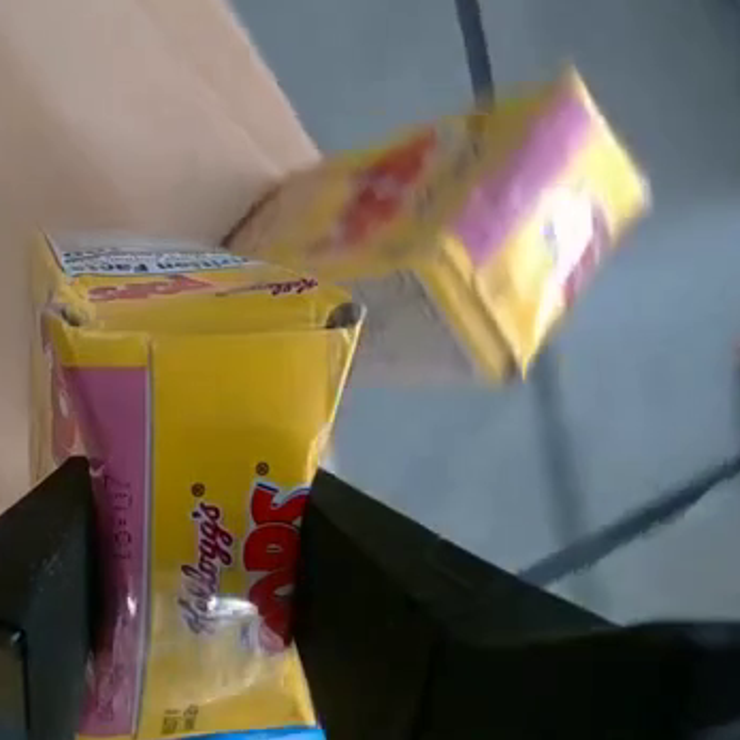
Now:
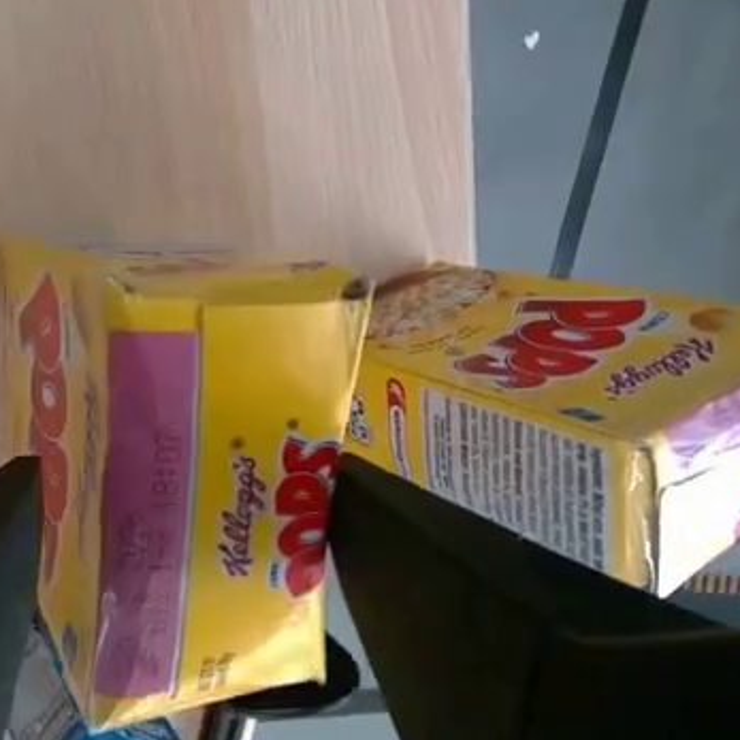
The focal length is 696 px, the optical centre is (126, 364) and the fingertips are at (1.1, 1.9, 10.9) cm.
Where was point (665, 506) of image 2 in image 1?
[481, 292]
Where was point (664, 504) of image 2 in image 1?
[479, 290]
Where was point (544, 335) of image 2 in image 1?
[370, 197]
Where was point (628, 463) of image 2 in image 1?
[437, 274]
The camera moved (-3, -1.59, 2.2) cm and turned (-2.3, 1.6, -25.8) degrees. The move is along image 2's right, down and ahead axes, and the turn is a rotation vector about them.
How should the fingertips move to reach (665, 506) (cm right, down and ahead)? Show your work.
In image 1: (481, 292)
Lens distortion: small
Corrected for the turn = (481, 292) rotated by (2.3, -1.6, 25.8) degrees = (460, 421)
Parallax in x = 460 - 665 = -205 px
Pixels from centre = 460 - 126 = 334 px
Depth = (focal length · move right - pixels from centre · move ahead) / parallax = (696 · (-3) - 334 · 2.2) / (-205) = (-2088 - 734.8) / (-205) = -2822.8 / (-205) = 13.8 cm
Right of the camera = (x - centre x) · depth / focal length = (665 - 126) · 13.8 / 696 = 10.7 cm
Down from the camera = (y - centre y) · depth / focal length = (506 - 364) · 13.8 / 696 = 2.8 cm
Offset = (right, down, depth) - fingertips = (10.7, 2.8, 13.8) - (1.1, 1.9, 10.9) = (9.6, 0.9, 2.9) cm
Between the fingers? no
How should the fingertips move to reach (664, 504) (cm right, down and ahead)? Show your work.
In image 1: (479, 290)
Lens distortion: small
Corrected for the turn = (479, 290) rotated by (2.3, -1.6, 25.8) degrees = (459, 419)
Parallax in x = 459 - 664 = -205 px
Pixels from centre = 459 - 126 = 333 px
Depth = (focal length · move right - pixels from centre · move ahead) / parallax = (696 · (-3) - 333 · 2.2) / (-205) = (-2088 - 732.6) / (-205) = -2820.6 / (-205) = 13.8 cm
Right of the camera = (x - centre x) · depth / focal length = (664 - 126) · 13.8 / 696 = 10.7 cm
Down from the camera = (y - centre y) · depth / focal length = (504 - 364) · 13.8 / 696 = 2.8 cm
Offset = (right, down, depth) - fingertips = (10.7, 2.8, 13.8) - (1.1, 1.9, 10.9) = (9.6, 0.9, 2.9) cm
Between the fingers? no
